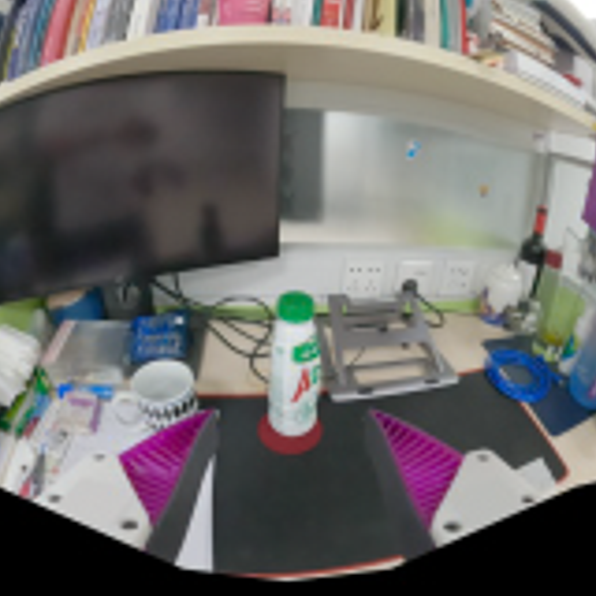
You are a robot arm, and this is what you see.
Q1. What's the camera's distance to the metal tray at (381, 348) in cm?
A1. approx. 59.4cm

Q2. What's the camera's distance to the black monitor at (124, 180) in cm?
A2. approx. 40.1cm

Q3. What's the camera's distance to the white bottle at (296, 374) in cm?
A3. approx. 36.3cm

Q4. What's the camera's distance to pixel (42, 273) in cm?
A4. approx. 40.1cm

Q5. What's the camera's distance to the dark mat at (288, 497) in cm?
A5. approx. 33.3cm

